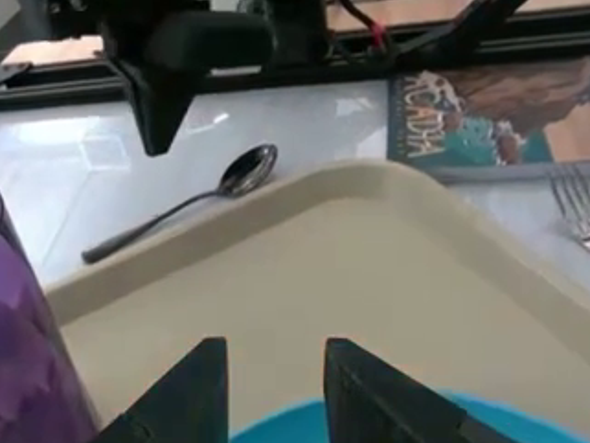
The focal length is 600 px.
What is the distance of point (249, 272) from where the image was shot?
405mm

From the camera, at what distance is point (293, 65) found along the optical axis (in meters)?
0.586

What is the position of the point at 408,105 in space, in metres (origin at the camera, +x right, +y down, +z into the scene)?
(0.095, -0.098, 0.531)

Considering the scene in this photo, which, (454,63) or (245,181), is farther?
(454,63)

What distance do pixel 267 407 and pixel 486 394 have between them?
11.4cm

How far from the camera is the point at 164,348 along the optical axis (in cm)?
36.3

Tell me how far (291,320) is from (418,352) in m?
0.077

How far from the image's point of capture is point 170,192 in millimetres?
492

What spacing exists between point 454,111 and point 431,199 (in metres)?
0.124

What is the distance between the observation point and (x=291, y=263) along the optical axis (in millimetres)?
408

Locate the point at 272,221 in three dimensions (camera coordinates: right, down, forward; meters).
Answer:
(-0.018, 0.000, 0.439)

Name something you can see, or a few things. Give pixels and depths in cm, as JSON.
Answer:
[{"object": "dark spoon", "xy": [249, 170], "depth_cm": 49.3}]

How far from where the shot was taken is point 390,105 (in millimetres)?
535

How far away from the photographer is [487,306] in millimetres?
363

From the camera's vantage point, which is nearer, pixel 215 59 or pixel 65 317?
pixel 215 59

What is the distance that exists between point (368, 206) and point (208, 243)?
0.119 m

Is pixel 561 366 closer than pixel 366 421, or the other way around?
pixel 366 421

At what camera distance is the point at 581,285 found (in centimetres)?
33.7
